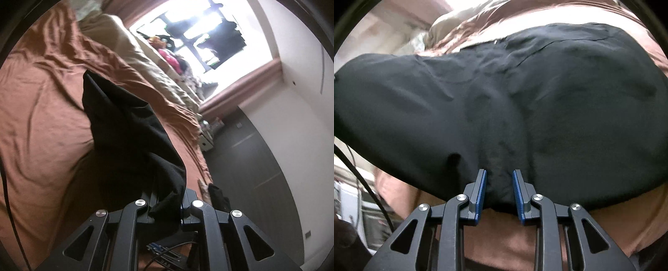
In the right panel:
What's the camera depth reading for the large black garment at (564, 94)?
Answer: The camera is 4.6 in from the large black garment at (564, 94).
What's the camera depth reading for the point at (461, 209)?
Answer: The camera is 2.8 in from the point at (461, 209).
What's the camera depth reading for the point at (436, 160)?
Answer: The camera is 4.4 in from the point at (436, 160).
What's the camera depth reading for the point at (543, 138)?
Answer: The camera is 4.9 in from the point at (543, 138).
What's the camera depth reading for the point at (535, 127)?
Answer: The camera is 5.0 in from the point at (535, 127).
What's the camera depth reading for the point at (456, 173)?
Answer: The camera is 4.8 in from the point at (456, 173).
Can you tell how far the point at (469, 201) is from the camera?
Answer: Its depth is about 3.0 in.
Does the point at (571, 91) sit beyond the 2 in mark from the camera? Reply YES or NO.
Answer: YES
